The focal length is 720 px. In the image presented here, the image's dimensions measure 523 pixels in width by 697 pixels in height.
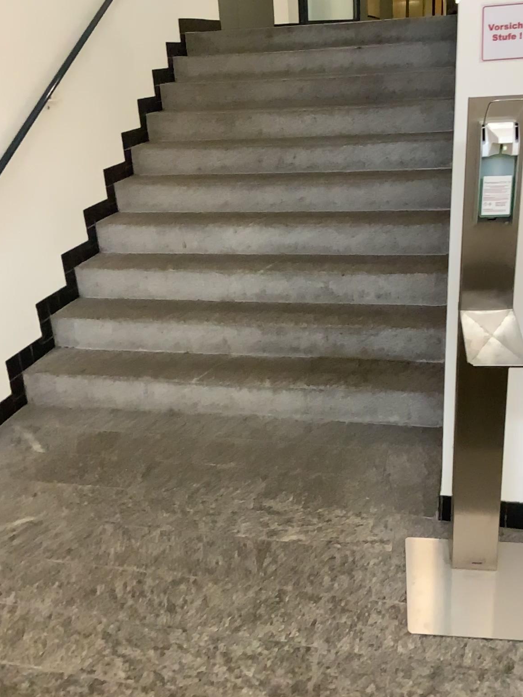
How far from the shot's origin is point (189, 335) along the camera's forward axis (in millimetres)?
3400

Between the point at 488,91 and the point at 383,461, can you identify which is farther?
the point at 383,461

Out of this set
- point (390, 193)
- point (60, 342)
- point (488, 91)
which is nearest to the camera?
point (488, 91)

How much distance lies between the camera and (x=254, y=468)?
9.04 ft

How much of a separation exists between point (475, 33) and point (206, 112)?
10.5 feet

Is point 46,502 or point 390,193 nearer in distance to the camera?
point 46,502

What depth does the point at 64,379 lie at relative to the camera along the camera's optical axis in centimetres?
336

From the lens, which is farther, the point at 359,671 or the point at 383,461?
the point at 383,461

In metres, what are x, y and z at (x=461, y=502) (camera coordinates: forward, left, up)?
(2.26, -0.62, -0.48)

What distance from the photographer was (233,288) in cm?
356

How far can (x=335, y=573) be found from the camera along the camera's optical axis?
219cm

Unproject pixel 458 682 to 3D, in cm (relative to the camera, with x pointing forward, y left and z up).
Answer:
(180, -49, -82)

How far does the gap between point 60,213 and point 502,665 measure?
2.85 meters

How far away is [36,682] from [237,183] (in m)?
2.93

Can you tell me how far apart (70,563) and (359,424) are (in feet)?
4.11

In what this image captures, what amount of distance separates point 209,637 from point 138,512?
26.1 inches

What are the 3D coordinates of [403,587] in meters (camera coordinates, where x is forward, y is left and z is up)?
(2.11, -0.41, -0.69)

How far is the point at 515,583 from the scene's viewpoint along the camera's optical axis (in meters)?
2.09

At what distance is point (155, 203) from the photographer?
4.13 meters

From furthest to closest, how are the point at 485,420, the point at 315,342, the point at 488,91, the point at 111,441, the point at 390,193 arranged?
the point at 390,193
the point at 315,342
the point at 111,441
the point at 485,420
the point at 488,91

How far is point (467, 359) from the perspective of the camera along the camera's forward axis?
1.94 metres

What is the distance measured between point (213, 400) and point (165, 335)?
0.45m

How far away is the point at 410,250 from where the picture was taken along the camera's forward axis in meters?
3.51
